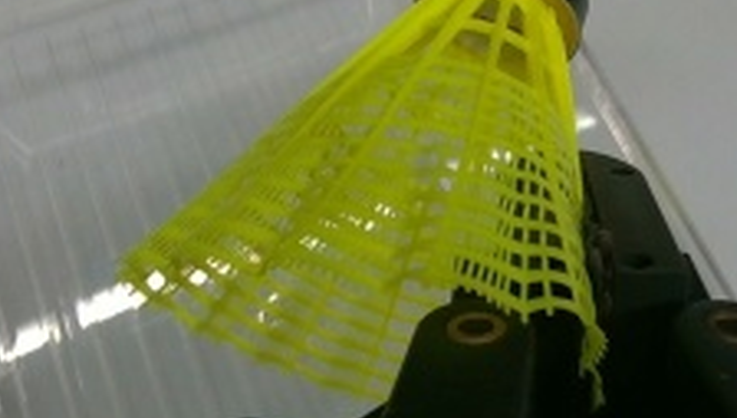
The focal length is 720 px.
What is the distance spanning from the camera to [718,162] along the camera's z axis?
0.687 feet

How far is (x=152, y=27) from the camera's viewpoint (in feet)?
0.790

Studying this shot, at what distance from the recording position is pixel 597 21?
0.229 metres

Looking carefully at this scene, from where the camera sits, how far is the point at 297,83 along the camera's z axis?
23.1cm

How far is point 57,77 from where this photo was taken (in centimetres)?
23.8

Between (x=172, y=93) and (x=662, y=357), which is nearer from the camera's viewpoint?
(x=662, y=357)

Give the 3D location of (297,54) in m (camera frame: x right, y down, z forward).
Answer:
(-0.021, -0.049, 0.234)

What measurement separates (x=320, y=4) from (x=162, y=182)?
0.248 ft

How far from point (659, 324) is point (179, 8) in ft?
0.674

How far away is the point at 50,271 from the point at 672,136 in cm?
18.7

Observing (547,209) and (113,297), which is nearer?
(547,209)

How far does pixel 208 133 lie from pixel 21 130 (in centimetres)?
5.4

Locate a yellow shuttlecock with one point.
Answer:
(409,205)

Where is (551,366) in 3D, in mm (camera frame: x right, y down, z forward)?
(21, 18, 80)

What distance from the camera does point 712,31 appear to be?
0.225m

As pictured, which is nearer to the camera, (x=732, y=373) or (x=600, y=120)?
(x=732, y=373)

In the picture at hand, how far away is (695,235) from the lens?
202 millimetres

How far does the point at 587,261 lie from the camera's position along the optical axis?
87mm
